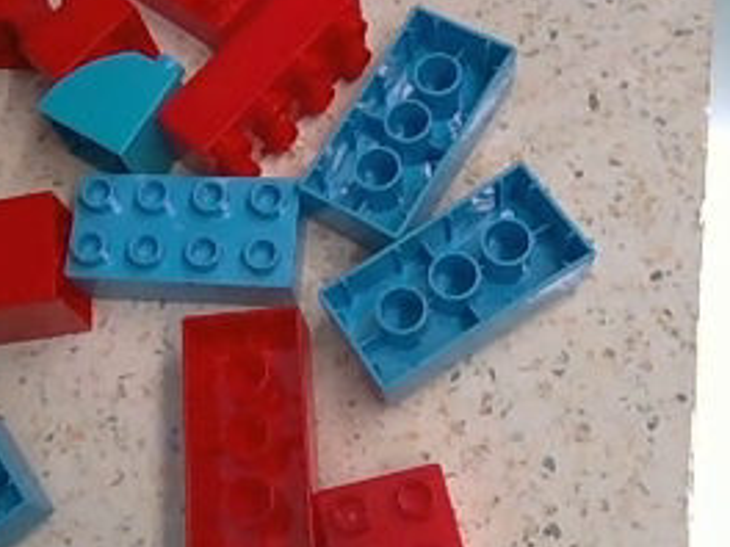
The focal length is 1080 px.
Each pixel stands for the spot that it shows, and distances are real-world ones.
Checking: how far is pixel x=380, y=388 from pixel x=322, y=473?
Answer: 34 mm
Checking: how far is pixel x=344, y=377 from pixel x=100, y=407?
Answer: 69 mm
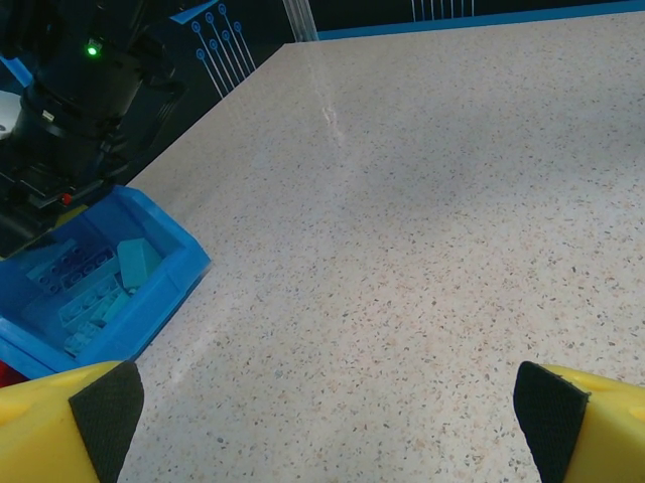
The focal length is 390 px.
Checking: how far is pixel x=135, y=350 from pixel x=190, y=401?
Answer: 70 mm
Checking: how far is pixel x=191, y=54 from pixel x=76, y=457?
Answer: 729 mm
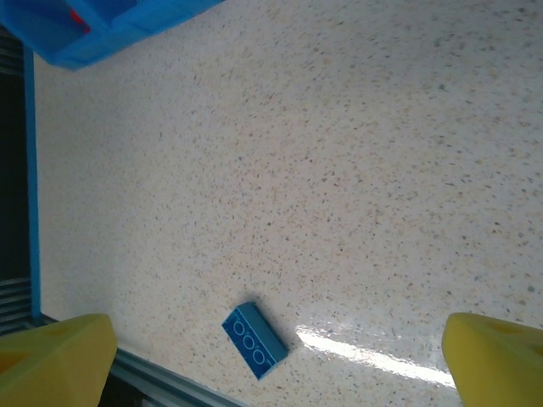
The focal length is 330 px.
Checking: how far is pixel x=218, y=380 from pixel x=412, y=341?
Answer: 223 mm
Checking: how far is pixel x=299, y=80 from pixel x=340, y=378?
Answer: 263 mm
